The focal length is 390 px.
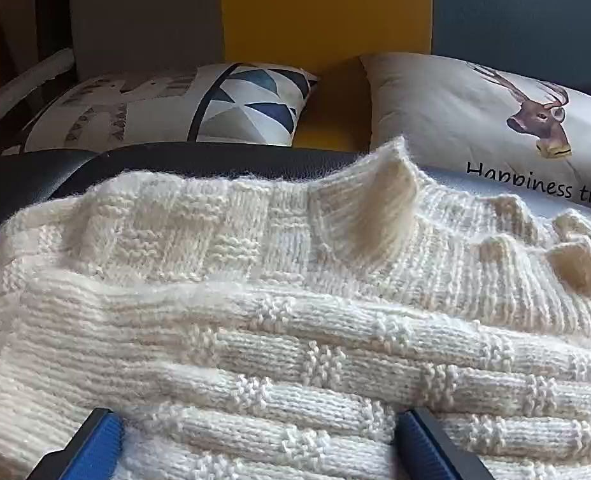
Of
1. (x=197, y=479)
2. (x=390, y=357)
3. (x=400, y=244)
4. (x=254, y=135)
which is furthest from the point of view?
(x=254, y=135)

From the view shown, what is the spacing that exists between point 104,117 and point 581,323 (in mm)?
599

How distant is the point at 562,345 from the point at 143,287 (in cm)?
15.9

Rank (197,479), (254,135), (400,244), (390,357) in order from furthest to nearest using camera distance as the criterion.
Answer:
1. (254,135)
2. (400,244)
3. (390,357)
4. (197,479)

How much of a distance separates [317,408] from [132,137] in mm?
494

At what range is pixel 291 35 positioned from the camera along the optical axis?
650 millimetres

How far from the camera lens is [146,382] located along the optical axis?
4.41 inches

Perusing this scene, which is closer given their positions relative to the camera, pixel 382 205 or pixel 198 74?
pixel 382 205

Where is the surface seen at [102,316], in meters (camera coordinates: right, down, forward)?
(-0.069, 0.026, 0.126)

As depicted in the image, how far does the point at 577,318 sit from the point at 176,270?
166mm

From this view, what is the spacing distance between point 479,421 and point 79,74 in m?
0.946

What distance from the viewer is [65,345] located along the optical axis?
120mm

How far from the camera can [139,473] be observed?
0.096 m

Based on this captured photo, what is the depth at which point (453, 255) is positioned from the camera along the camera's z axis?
0.156m

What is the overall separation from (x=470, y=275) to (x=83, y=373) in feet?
0.497

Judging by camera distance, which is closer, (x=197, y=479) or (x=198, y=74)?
(x=197, y=479)

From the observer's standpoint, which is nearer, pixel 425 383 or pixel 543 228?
pixel 425 383

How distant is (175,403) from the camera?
107 mm

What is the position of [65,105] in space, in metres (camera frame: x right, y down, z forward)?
(-0.377, -0.243, 0.558)

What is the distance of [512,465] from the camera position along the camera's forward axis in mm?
94

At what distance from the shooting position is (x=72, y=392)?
4.39 inches

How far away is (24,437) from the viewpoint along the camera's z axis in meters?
0.095

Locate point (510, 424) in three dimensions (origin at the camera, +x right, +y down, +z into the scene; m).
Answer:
(0.071, 0.055, 0.102)
